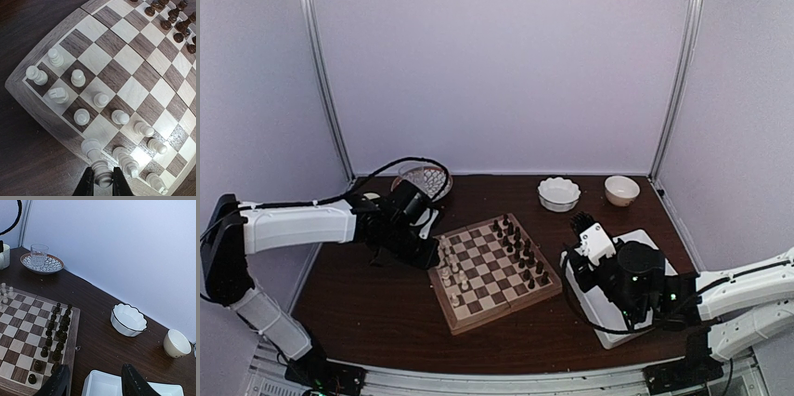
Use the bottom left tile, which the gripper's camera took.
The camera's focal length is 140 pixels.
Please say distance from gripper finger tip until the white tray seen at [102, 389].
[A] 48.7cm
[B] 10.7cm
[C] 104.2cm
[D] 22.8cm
[D]

